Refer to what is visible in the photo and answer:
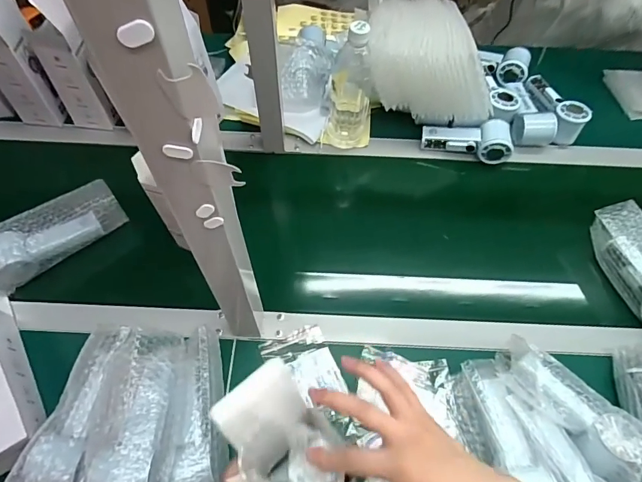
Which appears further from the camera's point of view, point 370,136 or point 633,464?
point 370,136

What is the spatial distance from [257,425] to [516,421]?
32.2 cm

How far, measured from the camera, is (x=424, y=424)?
1.106ft

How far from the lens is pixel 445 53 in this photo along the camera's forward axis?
0.633 metres

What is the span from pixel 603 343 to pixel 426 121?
0.437 metres

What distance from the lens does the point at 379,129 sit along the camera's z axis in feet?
2.581

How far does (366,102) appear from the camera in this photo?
0.692m

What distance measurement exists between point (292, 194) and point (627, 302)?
2.112ft

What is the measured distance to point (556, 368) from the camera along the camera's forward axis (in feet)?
1.705

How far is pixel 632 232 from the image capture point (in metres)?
0.612

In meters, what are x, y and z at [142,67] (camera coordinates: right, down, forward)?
(-0.088, -0.086, 0.208)

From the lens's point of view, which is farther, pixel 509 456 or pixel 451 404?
pixel 451 404

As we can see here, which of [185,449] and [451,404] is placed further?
[451,404]

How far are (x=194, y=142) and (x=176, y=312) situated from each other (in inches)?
18.22

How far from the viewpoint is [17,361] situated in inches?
21.29

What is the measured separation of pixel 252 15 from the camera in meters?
0.541

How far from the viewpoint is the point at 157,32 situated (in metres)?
0.193

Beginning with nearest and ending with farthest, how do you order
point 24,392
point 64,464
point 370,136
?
point 64,464 < point 24,392 < point 370,136

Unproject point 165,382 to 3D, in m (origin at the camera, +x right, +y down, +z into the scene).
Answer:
(-0.174, 0.158, 0.470)

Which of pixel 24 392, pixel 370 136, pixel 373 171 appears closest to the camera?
pixel 24 392

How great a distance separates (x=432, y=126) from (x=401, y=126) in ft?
0.183

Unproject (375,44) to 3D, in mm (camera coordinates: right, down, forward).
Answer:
(83, -301, 642)

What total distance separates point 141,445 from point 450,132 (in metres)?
0.656
